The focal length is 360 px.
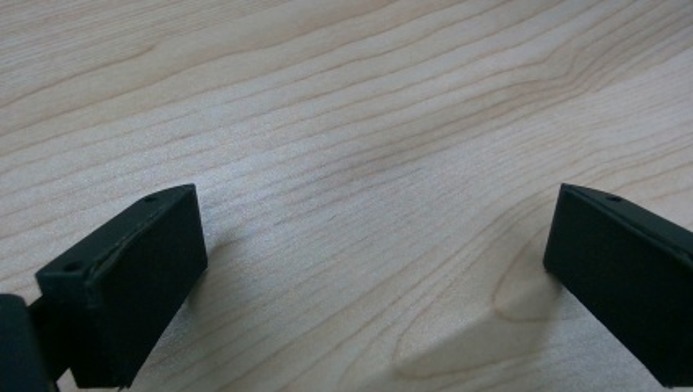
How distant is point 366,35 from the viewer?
16.9cm

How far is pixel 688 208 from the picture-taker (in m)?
0.129

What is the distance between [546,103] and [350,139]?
8.6 cm

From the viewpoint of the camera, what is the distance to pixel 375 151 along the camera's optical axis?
0.465 ft

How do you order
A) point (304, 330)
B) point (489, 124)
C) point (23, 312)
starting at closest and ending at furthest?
point (23, 312) < point (304, 330) < point (489, 124)

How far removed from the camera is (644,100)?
151mm

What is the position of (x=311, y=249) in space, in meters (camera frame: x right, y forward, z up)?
(-0.012, 0.125, -0.018)

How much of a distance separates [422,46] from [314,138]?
2.75 inches

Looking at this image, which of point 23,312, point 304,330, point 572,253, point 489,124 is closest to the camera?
point 23,312

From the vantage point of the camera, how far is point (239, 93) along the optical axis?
0.156 meters

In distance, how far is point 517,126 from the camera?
14.7 centimetres

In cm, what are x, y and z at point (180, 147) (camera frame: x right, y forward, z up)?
(-6.8, 14.4, 2.0)

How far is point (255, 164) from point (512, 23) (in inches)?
5.43

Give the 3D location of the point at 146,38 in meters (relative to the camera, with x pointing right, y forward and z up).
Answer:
(-0.098, 0.173, 0.078)

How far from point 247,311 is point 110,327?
5.6 centimetres

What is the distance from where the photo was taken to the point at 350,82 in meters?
0.156

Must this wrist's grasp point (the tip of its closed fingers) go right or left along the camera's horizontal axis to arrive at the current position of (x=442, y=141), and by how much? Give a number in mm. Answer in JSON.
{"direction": "right", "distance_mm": 29}

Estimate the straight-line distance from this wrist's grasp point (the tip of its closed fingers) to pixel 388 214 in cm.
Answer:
2.0

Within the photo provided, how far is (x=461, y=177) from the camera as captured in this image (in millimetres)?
137

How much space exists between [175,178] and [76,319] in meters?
0.086

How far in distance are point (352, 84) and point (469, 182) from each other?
0.066 meters

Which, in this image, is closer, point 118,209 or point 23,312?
point 23,312

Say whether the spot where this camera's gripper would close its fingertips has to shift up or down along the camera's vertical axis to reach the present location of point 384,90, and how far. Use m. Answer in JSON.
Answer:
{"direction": "up", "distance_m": 0.048}

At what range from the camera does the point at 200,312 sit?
4.53 inches

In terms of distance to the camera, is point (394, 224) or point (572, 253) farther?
point (394, 224)

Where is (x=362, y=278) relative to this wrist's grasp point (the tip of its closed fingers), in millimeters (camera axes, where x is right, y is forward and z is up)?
(-5, 8, -26)
